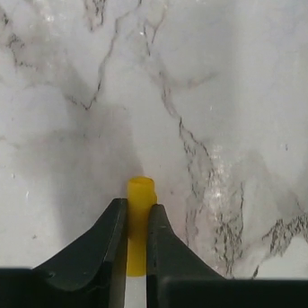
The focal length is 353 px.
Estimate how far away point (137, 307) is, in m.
0.170
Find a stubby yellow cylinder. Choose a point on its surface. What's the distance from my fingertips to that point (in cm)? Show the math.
Where the fingertips would meet: at (135, 213), depth ≈ 14.9 cm
Stubby yellow cylinder: at (141, 193), depth ≈ 14.1 cm
Forward = object depth − fingertip depth = 14.1 − 14.9 = -0.8 cm
Right of the fingertips ≈ 0.3 cm
Down from the fingertips ≈ -0.9 cm
Total distance = √(forward² + right² + down²) = √((-0.8)² + 0.3² + (-0.9)²) = 1.2 cm
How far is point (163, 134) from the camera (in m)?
0.154
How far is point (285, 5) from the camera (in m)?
0.148
